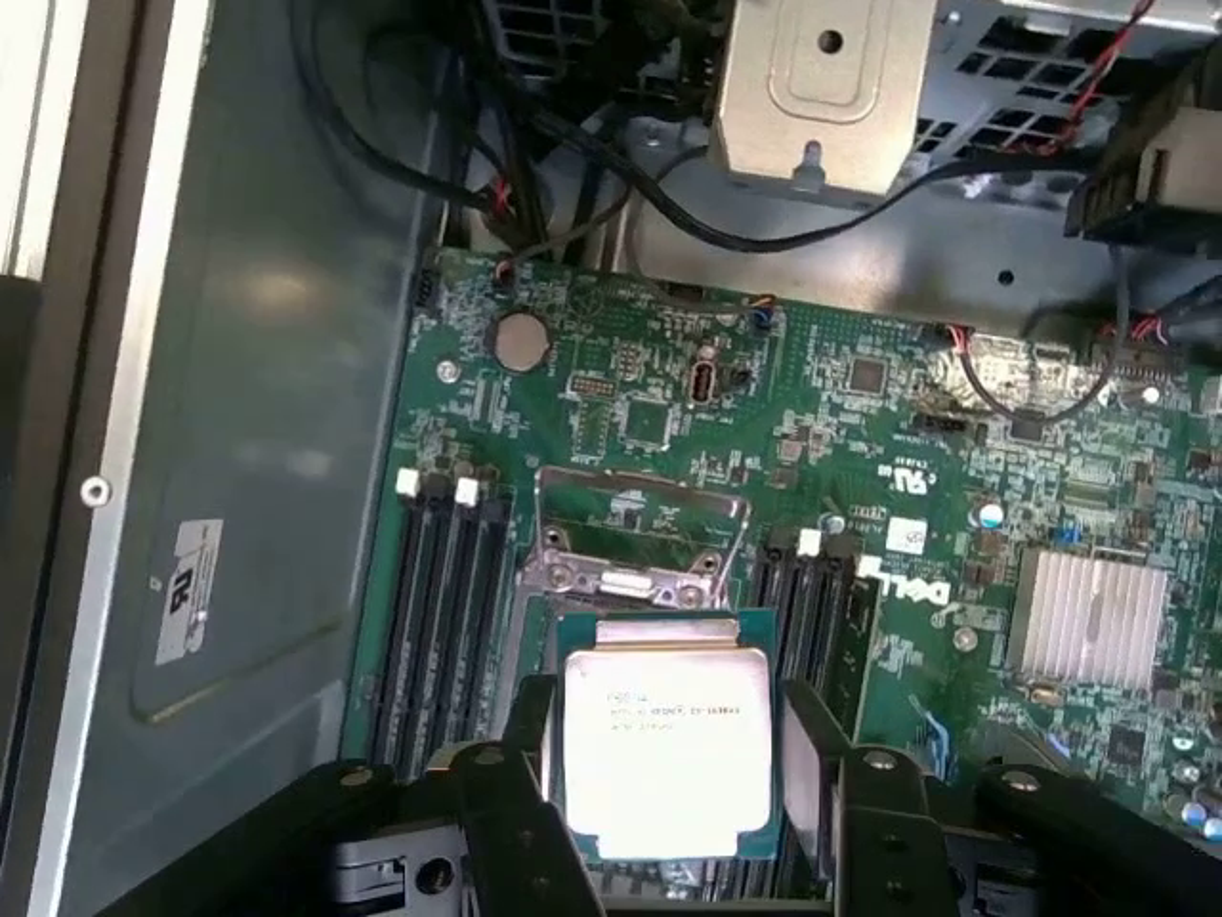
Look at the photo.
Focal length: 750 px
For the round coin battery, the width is 2.1 centimetres.
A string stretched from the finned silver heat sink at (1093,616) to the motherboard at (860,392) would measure 10.8 centimetres.
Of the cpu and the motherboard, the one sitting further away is the motherboard.
